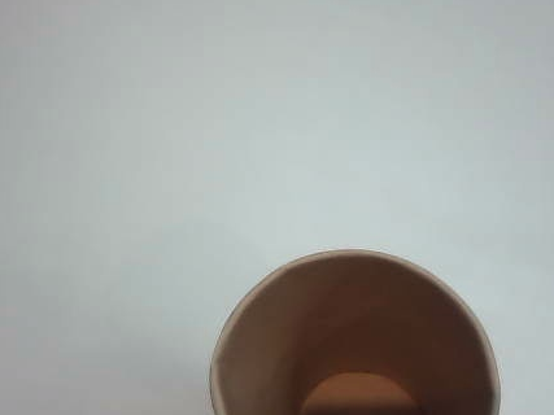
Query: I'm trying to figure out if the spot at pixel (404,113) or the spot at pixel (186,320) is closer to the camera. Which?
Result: the spot at pixel (186,320)
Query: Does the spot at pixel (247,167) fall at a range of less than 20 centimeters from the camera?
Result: no
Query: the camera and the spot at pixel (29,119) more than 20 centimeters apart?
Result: yes
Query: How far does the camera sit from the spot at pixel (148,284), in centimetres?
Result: 29.2 centimeters
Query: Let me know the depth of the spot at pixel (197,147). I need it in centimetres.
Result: 33.5 centimeters
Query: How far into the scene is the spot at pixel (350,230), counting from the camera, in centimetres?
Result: 29.2 centimeters
